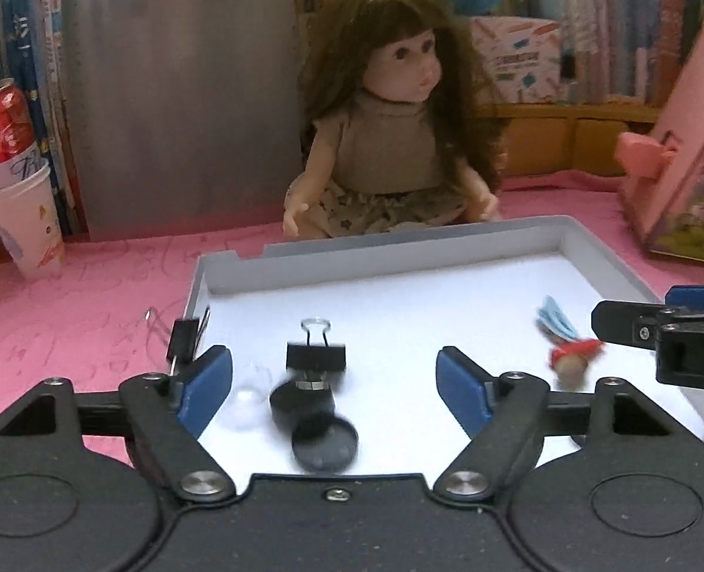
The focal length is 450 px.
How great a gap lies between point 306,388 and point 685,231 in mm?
363

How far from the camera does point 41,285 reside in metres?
0.338

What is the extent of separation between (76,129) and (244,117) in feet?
0.565

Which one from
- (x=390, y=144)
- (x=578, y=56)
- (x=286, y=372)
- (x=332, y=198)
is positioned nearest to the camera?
(x=286, y=372)

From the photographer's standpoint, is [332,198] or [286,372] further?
[332,198]

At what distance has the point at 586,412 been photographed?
86 mm

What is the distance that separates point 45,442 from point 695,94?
49.2 cm

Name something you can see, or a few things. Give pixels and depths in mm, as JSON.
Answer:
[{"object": "black round lid", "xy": [324, 442], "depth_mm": 216}, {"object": "tray", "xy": [399, 237], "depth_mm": 332}, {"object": "black binder clip", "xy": [314, 356], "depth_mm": 248}]

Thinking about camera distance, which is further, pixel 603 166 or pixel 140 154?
pixel 603 166

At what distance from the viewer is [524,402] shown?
0.293 feet

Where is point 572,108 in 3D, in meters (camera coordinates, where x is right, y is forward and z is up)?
(0.262, 0.448, 0.202)

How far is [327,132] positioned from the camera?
35.8 centimetres

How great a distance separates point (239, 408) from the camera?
0.238 m

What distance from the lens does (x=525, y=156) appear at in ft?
1.534

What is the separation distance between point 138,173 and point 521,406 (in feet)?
1.353

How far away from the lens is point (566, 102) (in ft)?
1.470

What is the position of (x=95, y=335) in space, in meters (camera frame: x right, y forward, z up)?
(-0.188, 0.289, -0.040)

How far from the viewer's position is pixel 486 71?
41.7cm
